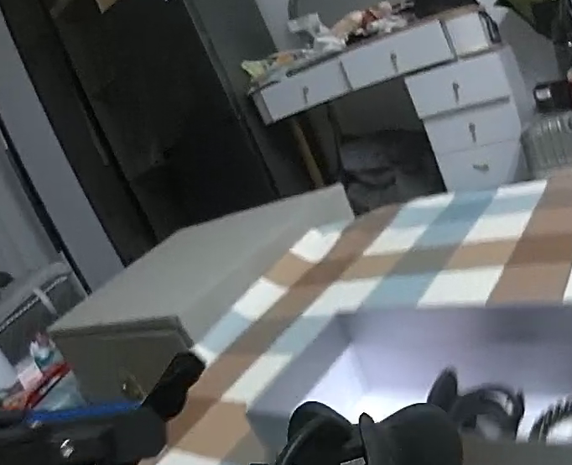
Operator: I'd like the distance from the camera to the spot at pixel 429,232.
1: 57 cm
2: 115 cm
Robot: 1
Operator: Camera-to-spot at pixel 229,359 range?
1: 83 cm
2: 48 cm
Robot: 2
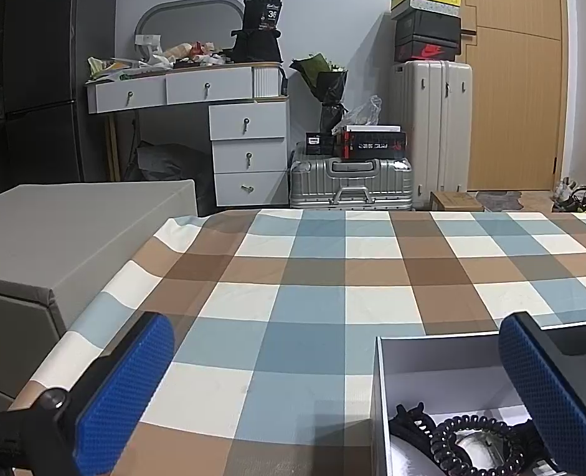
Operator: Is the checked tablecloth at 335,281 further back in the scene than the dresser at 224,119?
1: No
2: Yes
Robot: 1
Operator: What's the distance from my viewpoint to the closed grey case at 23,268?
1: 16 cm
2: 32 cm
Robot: 2
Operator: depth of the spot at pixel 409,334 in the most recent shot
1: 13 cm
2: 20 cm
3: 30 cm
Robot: 3
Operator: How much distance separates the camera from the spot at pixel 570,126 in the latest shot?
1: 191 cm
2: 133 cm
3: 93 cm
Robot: 1
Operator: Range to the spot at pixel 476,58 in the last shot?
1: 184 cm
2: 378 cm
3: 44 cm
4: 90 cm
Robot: 1
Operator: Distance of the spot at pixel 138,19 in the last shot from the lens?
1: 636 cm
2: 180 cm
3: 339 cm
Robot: 2
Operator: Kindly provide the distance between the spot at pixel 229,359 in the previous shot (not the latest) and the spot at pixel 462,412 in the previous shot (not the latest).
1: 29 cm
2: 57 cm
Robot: 1
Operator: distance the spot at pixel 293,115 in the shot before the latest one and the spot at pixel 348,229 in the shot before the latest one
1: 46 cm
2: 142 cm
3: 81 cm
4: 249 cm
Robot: 2
